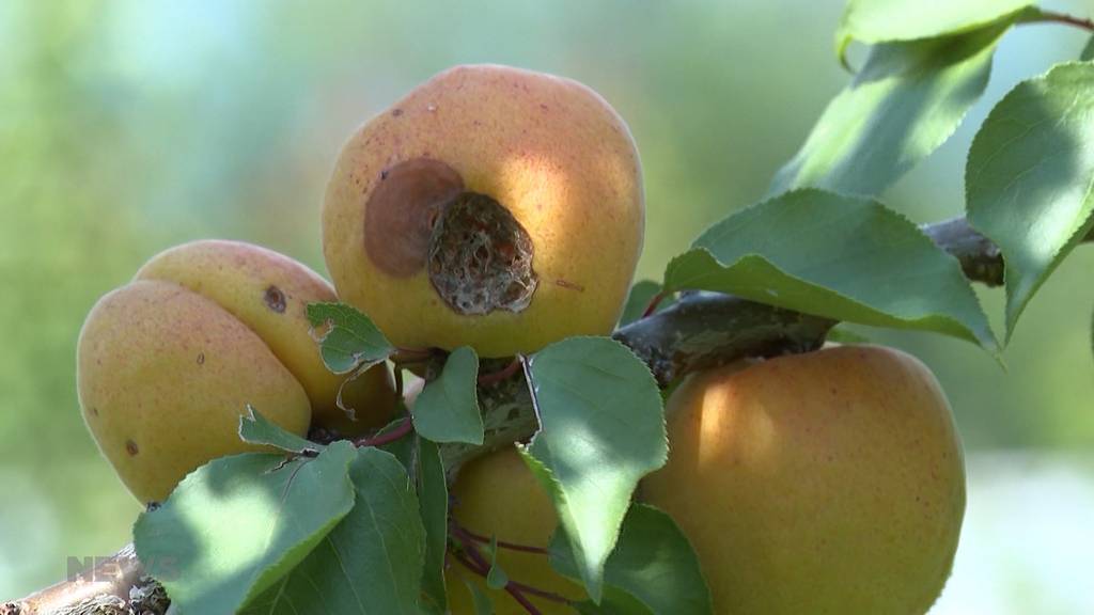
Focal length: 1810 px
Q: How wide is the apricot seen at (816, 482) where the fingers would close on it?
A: Just about 4.5 centimetres.
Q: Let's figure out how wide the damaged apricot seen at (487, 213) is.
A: Somewhere near 4.8 centimetres.
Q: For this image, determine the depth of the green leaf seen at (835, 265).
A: About 27.3 centimetres.
